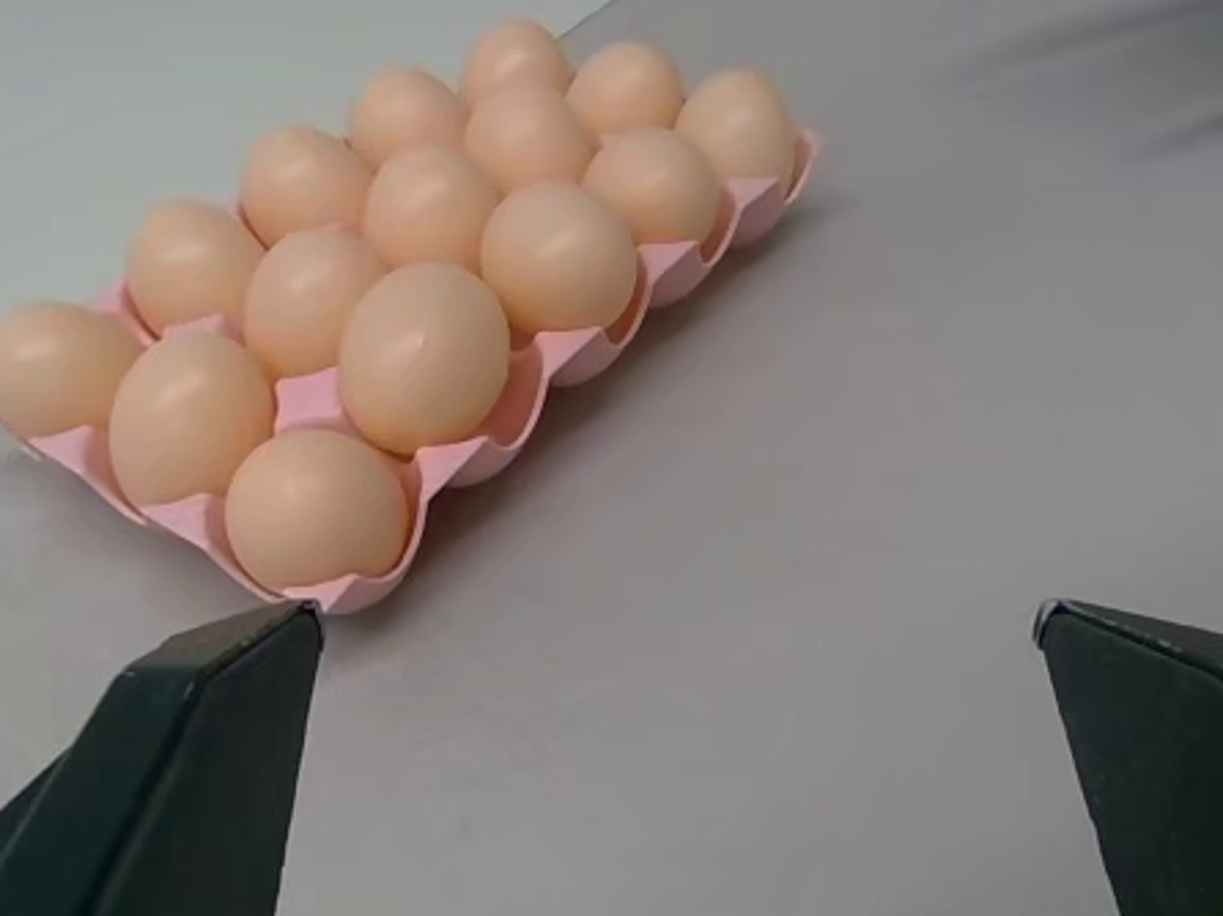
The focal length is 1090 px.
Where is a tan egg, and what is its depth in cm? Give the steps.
Location: (190, 415)
Opposite edges: (111, 418), (272, 418)
Span in pixels = 272 − 111 = 161 px
Physical span ≈ 3.9 cm
Distance = focal length × physical span ÷ span in pixels = 1090 × 3.9 ÷ 161 = 26.4 cm
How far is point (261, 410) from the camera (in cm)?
27.2
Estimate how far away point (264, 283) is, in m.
0.286
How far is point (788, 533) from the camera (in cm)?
27.0
